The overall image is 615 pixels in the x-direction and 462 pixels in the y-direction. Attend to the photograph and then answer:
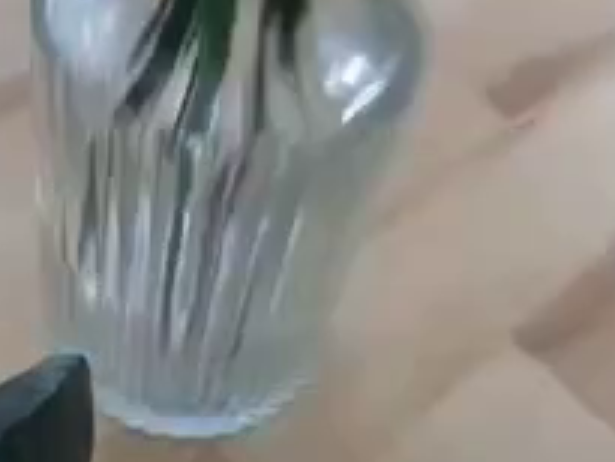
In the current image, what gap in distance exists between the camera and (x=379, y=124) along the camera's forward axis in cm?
14.9

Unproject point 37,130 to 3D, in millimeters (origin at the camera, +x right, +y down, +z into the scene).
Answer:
(-66, -25, 240)

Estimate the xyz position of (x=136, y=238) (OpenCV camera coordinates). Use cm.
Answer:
(-2.8, 0.1, 15.8)

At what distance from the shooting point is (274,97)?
139 millimetres

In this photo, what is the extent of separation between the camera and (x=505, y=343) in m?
0.227

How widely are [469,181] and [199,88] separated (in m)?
0.132

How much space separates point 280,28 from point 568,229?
14.1 cm

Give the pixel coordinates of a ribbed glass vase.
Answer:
(232, 148)

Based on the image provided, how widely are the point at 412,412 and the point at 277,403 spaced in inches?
1.21

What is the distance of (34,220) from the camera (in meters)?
0.224

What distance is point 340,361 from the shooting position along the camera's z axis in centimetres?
21.6

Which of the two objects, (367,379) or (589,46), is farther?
(589,46)

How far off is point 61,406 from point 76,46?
0.218 feet

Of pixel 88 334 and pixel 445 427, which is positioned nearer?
pixel 88 334

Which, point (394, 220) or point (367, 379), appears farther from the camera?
point (394, 220)

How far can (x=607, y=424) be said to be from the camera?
219 millimetres

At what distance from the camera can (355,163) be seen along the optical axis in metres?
0.152

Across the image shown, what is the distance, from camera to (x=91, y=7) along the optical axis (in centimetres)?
14.4
